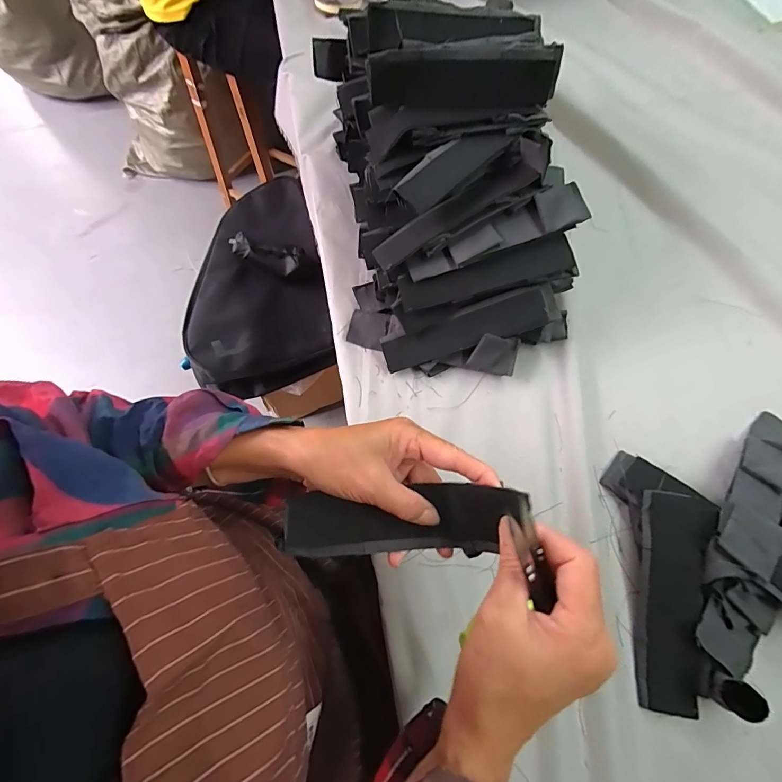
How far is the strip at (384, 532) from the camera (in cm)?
28.6
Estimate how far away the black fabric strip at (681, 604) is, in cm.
36.9
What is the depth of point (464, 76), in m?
0.408
